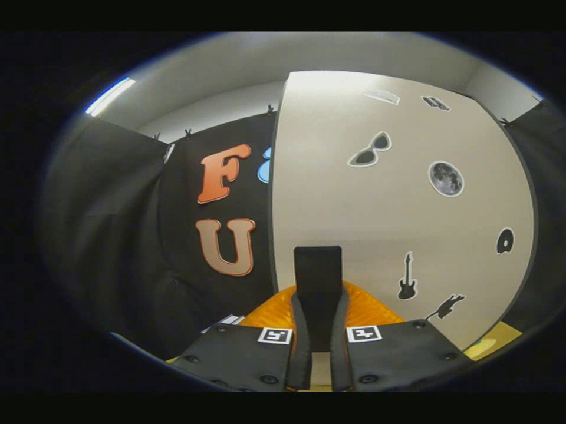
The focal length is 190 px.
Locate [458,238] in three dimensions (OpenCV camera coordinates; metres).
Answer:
(0.176, 0.030, 0.134)

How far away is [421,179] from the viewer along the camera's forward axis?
0.506ft

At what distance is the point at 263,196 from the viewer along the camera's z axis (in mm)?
775

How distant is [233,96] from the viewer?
1.482 m

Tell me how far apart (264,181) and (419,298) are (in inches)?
28.52

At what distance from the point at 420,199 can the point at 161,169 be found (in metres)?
1.289

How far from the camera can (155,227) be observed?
2.874 feet

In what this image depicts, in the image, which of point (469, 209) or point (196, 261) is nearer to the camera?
point (469, 209)

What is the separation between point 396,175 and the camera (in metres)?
0.162

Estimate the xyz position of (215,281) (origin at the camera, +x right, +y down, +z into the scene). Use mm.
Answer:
(-316, 345, 782)

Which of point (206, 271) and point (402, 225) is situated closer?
point (402, 225)

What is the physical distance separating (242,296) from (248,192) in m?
0.502

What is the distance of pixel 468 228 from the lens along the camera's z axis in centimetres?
13.2

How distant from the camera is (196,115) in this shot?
153.4cm

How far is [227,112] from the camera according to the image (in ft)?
4.756

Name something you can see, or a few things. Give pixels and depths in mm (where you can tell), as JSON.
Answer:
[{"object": "pale cabinet door", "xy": [352, 206], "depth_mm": 167}, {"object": "guitar", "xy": [407, 282], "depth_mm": 146}, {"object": "dark upright slab", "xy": [318, 282]}, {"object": "dark cloth wall", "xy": [116, 235]}, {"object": "moon", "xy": [445, 178], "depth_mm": 146}]

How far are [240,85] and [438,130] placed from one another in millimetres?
2005
